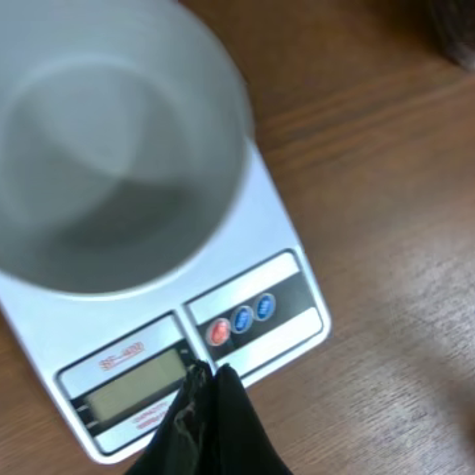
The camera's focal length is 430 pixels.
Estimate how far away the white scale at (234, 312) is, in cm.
22.2
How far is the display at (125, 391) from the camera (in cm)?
22.1
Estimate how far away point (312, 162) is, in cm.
26.6
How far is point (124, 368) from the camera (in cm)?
22.2
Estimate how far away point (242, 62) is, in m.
0.256
